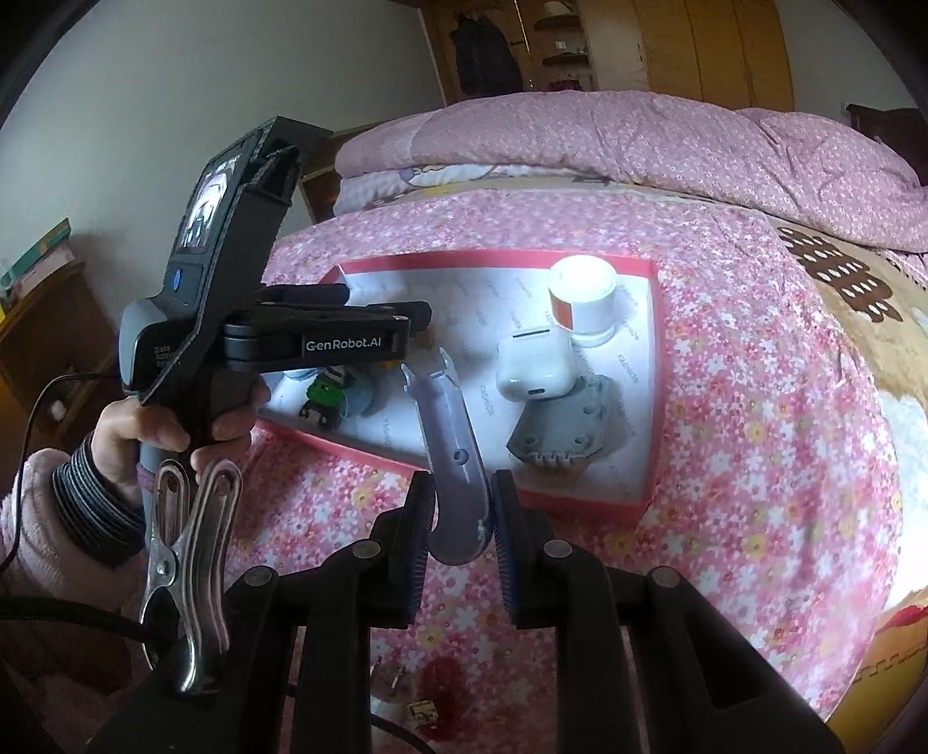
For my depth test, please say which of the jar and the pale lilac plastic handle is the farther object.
the jar
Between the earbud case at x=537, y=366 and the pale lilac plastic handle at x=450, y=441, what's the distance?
8.1 cm
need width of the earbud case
4.3 cm
